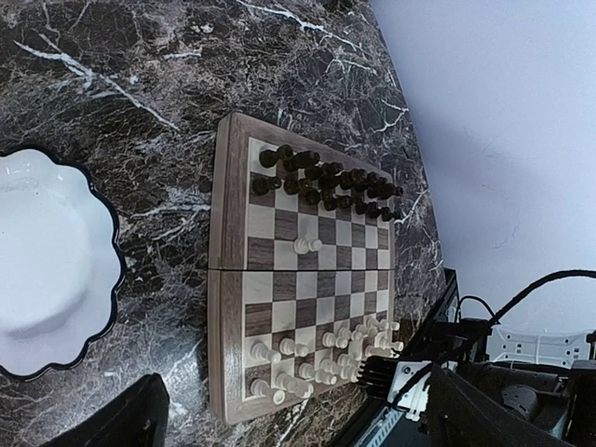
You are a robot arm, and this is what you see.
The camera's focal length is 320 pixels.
With the gripper as reference, the white scalloped bowl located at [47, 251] sits to the left.
With respect to the fingers, the board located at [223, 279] is located on the left.
Ignoring sideways offset, the white scalloped bowl is ahead of the fingertips along the gripper's axis by 3.5 inches.
In the pointing direction, the distance still to close between the jaws and the board is 6.1 inches.
